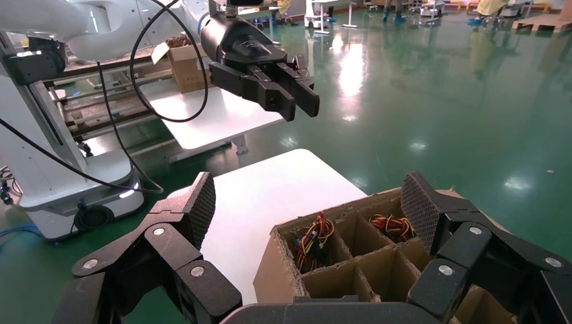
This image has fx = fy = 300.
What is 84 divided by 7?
84 divided by 7 is 12.
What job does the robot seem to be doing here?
It seems to be picking up or sorting bundles of wires in a divided cardboard box.
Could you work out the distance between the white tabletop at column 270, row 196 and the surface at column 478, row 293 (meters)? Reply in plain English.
The straight-line distance between the white tabletop at column 270, row 196 and the surface at column 478, row 293 is 0.67 meters.
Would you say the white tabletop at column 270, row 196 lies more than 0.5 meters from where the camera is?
yep
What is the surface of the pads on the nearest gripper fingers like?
The pads are black with a fine, bumpy texture.
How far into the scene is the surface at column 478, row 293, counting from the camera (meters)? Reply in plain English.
The camera sees the surface at column 478, row 293 at a depth of 0.42 meters.
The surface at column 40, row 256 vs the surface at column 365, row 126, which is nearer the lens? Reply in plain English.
Of the surface at column 40, row 256 and the surface at column 365, row 126, the one in front from the camera's view is the surface at column 40, row 256.
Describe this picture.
A black gripper reaches over a divided cardboard box holding bundles of coloured wires, with a white table, another robot arm and a shiny green floor beyond it.
